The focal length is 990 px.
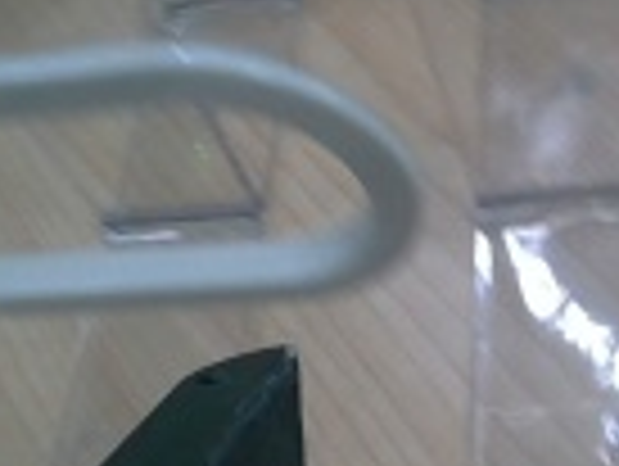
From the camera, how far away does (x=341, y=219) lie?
0.835ft

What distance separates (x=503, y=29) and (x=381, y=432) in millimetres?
122

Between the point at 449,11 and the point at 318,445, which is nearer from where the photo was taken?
the point at 318,445

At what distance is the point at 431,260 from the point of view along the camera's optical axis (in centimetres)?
23.7

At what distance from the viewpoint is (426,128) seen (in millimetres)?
261

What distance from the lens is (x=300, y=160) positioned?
269mm

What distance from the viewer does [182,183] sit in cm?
27.6

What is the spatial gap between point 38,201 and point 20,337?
4.2 cm

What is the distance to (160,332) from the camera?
25.0cm

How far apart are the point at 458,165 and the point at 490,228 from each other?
2.2 centimetres

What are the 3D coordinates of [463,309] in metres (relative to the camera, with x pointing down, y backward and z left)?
(0.018, -0.226, -0.036)

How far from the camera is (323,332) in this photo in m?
0.235

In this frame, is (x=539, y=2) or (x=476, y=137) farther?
(x=539, y=2)

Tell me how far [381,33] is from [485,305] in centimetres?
9.6

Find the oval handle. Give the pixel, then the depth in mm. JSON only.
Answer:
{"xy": [47, 169], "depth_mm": 294}

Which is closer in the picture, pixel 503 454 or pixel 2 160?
pixel 503 454

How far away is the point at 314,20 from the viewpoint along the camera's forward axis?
0.976 feet

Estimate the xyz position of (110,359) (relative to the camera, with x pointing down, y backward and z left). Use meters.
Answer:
(0.031, -0.249, 0.046)
